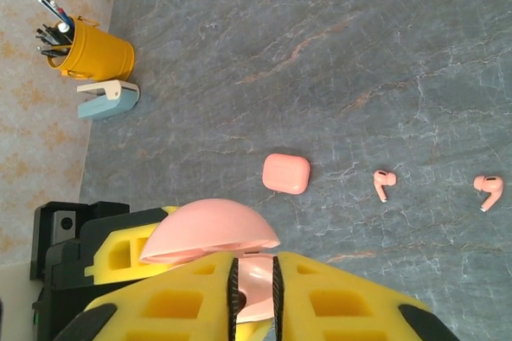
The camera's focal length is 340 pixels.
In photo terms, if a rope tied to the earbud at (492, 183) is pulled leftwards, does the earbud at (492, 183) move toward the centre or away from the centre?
toward the centre
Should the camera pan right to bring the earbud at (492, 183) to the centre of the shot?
yes
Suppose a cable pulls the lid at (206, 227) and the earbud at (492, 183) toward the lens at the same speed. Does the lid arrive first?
yes
